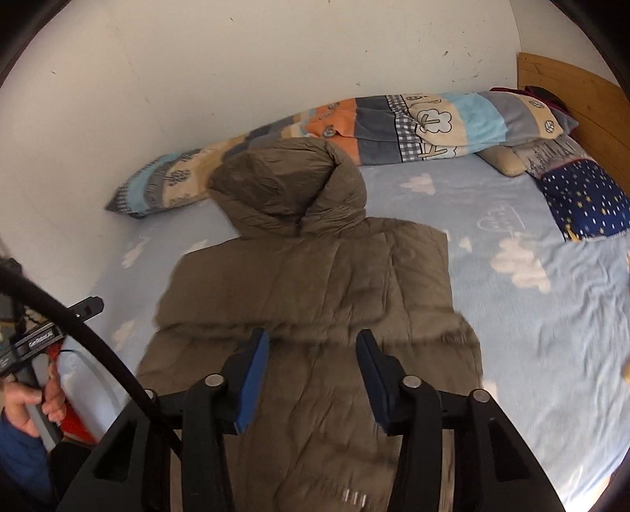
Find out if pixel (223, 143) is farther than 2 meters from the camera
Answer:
no
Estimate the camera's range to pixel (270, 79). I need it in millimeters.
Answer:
825 millimeters
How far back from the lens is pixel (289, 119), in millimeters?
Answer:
897 millimeters
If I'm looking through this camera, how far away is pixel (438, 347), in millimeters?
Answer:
229 millimeters
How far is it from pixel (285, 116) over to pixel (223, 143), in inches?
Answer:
13 inches
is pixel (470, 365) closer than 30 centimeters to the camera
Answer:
yes
